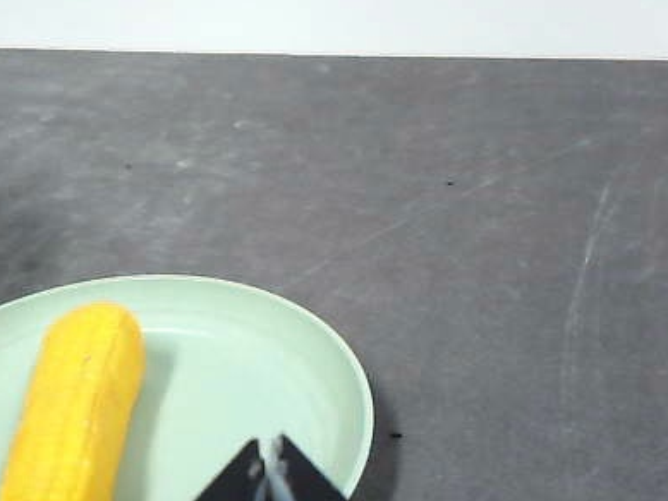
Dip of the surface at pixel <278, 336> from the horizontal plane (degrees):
41°
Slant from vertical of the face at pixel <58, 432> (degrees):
86°
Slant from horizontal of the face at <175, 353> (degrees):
10°
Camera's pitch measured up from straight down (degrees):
61°
